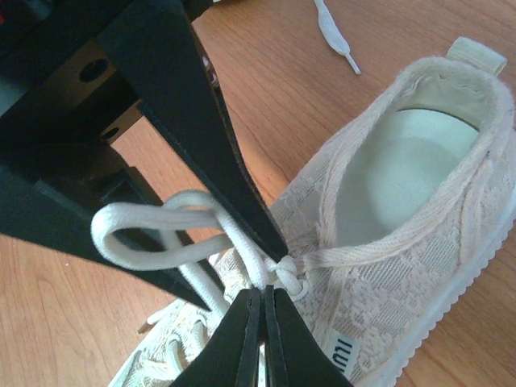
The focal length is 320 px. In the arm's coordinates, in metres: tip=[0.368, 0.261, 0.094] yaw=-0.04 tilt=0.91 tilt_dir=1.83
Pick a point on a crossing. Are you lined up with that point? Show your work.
Crossing: at (282, 270)
Going straight down, the gripper lands at: (261, 304)
Error right in the image ≈ 0.004 m
Error up in the image ≈ 0.012 m
Image right, in the arm's axes = (cos(yaw), sin(yaw)) = (cos(-0.04), sin(-0.04)) = (0.999, -0.040)
Image up, in the arm's axes = (-sin(yaw), cos(yaw)) = (0.040, 0.999)
Move = error right × image right + error up × image up = 0.004 × (0.999, -0.040) + 0.012 × (0.040, 0.999) = (0.004, 0.012) m
Goal = tip + move = (0.368, 0.261) + (0.004, 0.012) = (0.372, 0.273) m
Length of the move = √(0.004² + 0.012²) = 0.013 m
Lined up (within 0.02 m)? 0.013 < 0.02, so yes
